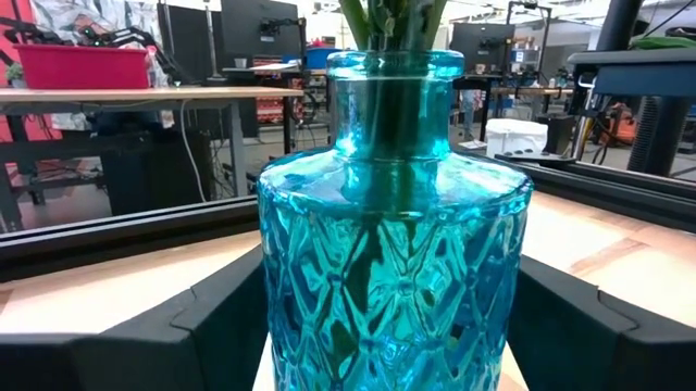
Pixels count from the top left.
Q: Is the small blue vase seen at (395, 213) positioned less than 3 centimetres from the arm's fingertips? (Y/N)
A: N.
